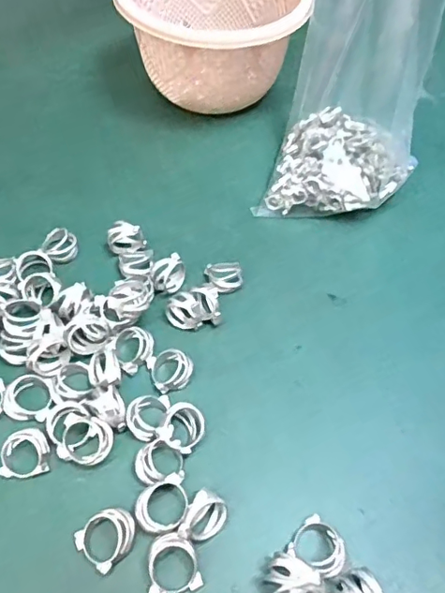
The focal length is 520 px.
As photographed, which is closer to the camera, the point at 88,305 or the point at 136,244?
the point at 88,305

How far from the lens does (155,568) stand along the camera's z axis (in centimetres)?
24.8

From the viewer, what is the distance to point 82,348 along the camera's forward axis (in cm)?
30.4

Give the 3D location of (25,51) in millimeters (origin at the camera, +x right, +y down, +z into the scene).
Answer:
(-185, -230, 487)

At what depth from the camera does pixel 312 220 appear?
1.221 ft

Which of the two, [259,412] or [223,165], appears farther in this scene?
[223,165]

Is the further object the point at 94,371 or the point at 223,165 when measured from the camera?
the point at 223,165

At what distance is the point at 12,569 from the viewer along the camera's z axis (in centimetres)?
24.7

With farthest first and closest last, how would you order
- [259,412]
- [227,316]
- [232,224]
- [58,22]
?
[58,22]
[232,224]
[227,316]
[259,412]

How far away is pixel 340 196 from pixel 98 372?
0.197 m

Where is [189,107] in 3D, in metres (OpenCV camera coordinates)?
(-0.027, -0.154, 0.420)

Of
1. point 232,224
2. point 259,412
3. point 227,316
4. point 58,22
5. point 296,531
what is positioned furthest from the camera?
point 58,22

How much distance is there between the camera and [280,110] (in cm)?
43.1

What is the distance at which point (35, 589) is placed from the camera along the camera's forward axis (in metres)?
0.244

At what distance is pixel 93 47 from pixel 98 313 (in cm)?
30.5

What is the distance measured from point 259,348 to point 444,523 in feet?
0.434

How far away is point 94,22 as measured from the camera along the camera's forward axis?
50.7 centimetres

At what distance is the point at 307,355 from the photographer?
315 millimetres

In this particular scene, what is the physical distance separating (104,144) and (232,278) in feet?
0.529

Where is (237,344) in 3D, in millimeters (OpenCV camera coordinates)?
(9, 29, 318)

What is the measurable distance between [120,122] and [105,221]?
10.1 cm

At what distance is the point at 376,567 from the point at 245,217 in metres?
0.228

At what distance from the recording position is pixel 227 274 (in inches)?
12.96
